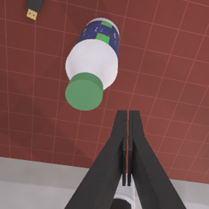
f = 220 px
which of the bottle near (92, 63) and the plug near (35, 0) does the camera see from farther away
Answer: The plug
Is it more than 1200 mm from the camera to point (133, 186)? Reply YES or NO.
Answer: NO
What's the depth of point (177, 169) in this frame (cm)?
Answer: About 47.4 cm
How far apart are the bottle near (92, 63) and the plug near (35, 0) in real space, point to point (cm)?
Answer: About 16.2 cm
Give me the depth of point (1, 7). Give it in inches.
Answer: About 12.3 in
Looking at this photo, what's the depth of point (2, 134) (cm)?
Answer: About 44.6 cm
